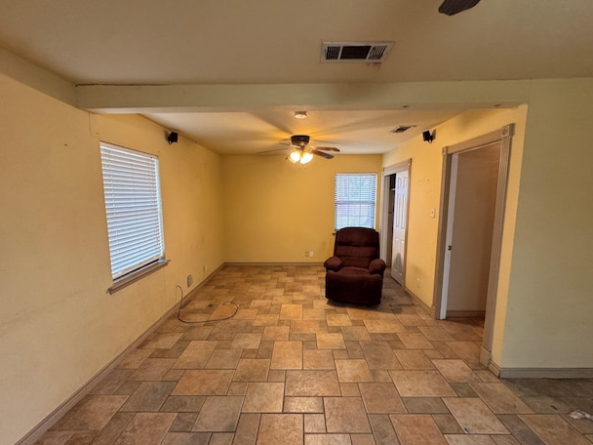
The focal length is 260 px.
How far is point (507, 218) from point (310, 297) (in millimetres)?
2705

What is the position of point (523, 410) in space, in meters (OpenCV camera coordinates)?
(1.65, 1.36, 1.88)

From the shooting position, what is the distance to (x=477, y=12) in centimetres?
122

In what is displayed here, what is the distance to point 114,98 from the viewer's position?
205 centimetres

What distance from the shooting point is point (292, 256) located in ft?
19.1

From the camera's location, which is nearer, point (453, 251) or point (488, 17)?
point (488, 17)

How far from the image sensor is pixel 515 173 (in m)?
2.09

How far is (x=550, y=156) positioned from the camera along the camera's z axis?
6.63 feet

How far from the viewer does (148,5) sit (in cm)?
118

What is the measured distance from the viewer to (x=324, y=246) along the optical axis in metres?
5.78

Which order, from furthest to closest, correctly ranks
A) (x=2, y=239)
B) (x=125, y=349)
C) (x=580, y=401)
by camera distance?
1. (x=125, y=349)
2. (x=580, y=401)
3. (x=2, y=239)

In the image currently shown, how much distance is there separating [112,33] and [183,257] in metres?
2.95

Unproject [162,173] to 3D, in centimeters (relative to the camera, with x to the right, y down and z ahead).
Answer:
(-165, -61, 327)

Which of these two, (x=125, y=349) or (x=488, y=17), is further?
(x=125, y=349)

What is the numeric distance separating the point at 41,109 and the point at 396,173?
457 centimetres

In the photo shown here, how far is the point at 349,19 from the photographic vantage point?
127cm

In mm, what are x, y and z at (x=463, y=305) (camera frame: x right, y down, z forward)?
(2147, 1071, 3355)

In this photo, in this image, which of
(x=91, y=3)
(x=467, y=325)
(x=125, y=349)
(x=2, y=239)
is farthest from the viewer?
(x=467, y=325)

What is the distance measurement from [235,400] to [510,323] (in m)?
2.34

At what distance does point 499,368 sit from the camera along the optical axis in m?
2.25

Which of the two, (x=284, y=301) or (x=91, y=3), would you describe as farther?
(x=284, y=301)

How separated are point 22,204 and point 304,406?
230 centimetres

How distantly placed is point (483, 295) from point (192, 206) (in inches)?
168
